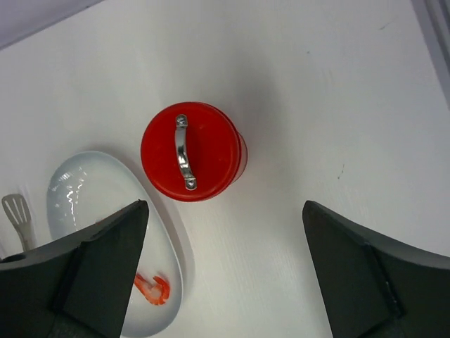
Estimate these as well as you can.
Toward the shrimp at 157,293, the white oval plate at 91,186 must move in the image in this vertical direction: down.
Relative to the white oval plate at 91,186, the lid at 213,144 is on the right in the image.
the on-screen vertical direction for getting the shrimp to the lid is up
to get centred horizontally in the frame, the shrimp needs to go right.
